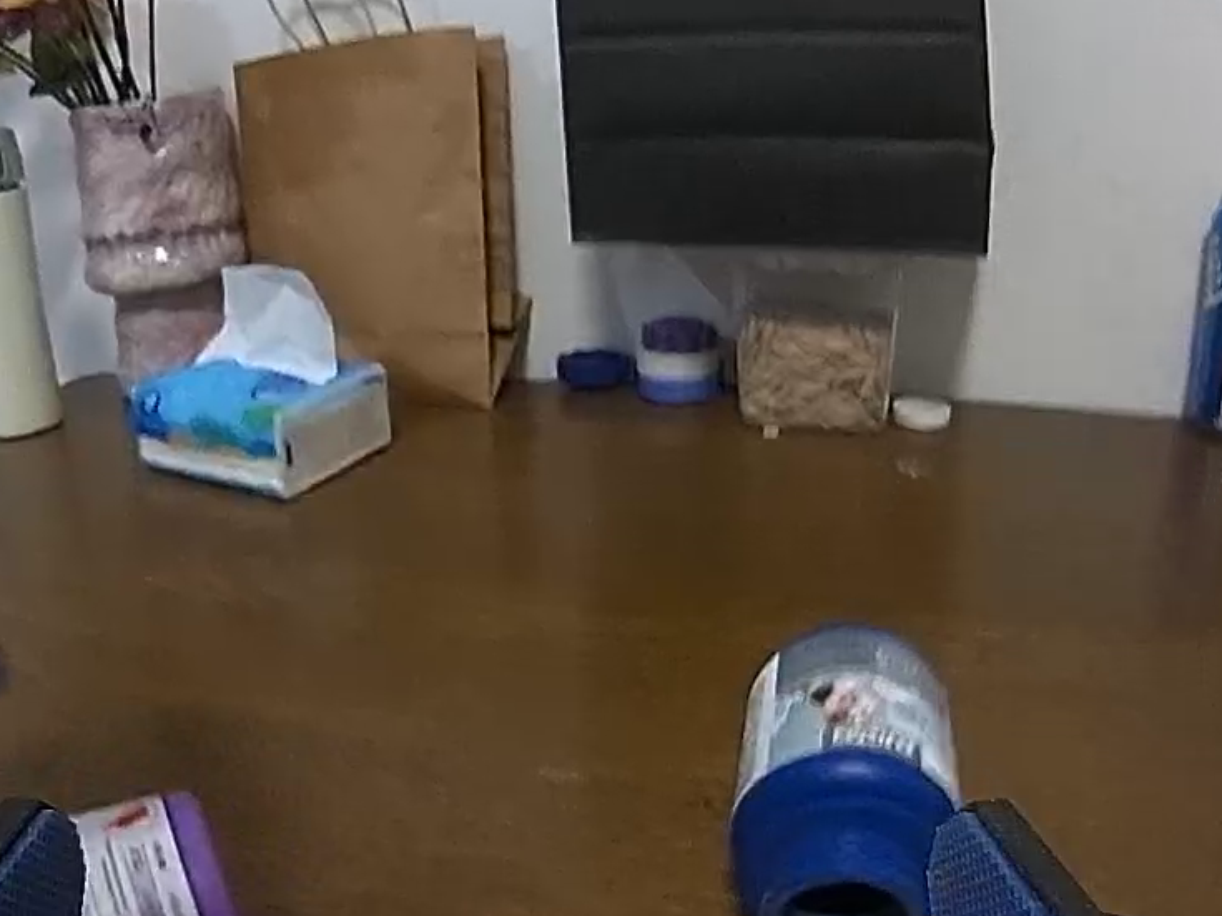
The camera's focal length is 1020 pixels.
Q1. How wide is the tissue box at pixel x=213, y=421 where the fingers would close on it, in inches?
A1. 2.8 in

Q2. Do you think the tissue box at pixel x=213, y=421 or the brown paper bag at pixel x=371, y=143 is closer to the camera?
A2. the tissue box

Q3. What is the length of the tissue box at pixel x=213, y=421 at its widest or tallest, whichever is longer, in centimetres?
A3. 16.4 cm

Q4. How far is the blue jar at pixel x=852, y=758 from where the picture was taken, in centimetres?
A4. 24.1 cm

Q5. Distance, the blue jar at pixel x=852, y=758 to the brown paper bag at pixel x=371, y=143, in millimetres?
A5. 583 mm

